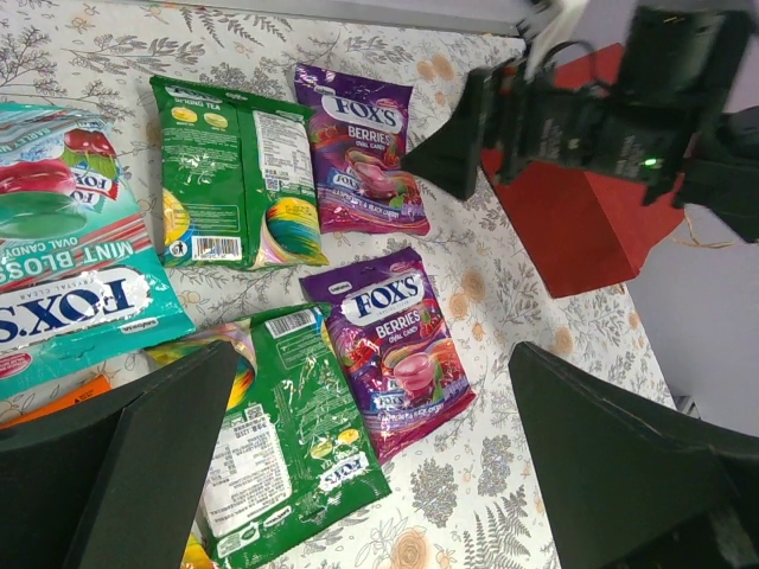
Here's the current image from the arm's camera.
[request] Starting from the middle of the photo, should the arm slide left or right to touch the green packet at pixel (x=238, y=174)?
[reply] left
[request] Looking through the camera, which side of the green packet at pixel (x=238, y=174) does the purple packet at pixel (x=359, y=121) sit on, right or left?
[reply] right
